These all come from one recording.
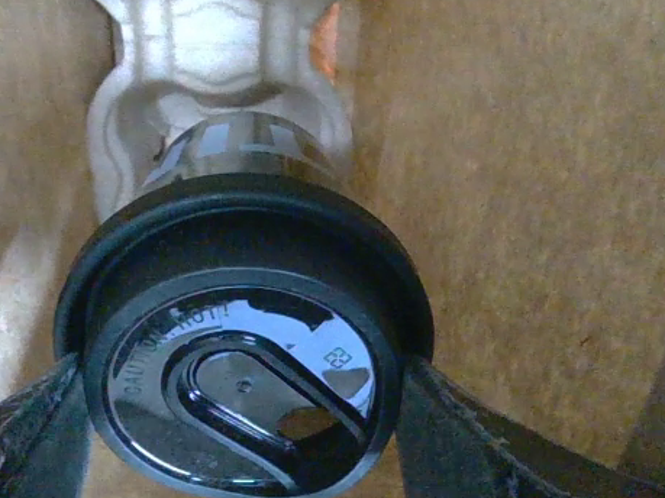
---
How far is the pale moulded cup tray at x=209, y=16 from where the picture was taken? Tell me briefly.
I'd say 21.7 cm.
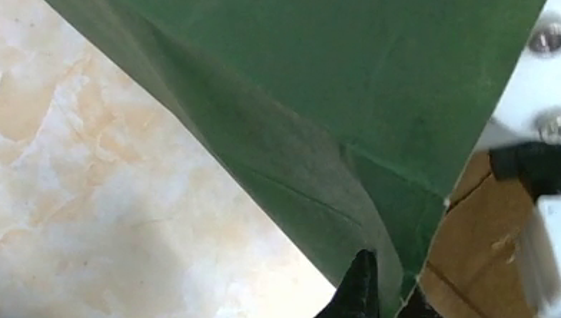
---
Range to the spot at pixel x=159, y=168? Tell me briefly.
It's about 32.9 cm away.
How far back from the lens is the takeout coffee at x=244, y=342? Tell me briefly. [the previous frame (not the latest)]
Looks like 12.6 cm.
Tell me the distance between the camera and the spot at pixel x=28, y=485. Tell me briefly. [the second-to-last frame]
It's roughly 9.2 cm from the lens.
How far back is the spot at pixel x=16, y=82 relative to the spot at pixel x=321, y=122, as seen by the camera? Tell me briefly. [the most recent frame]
Roughly 23.8 cm farther from the camera.
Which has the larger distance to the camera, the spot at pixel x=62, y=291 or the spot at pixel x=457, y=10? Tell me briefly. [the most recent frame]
Probably the spot at pixel x=62, y=291.
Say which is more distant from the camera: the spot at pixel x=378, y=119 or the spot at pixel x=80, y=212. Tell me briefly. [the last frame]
Probably the spot at pixel x=80, y=212.
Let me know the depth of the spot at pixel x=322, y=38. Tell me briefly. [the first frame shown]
Close to 23.5 cm.
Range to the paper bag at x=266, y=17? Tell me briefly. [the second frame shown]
I'd estimate 9.2 cm.
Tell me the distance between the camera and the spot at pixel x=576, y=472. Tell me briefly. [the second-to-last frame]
I'd say 8.4 cm.
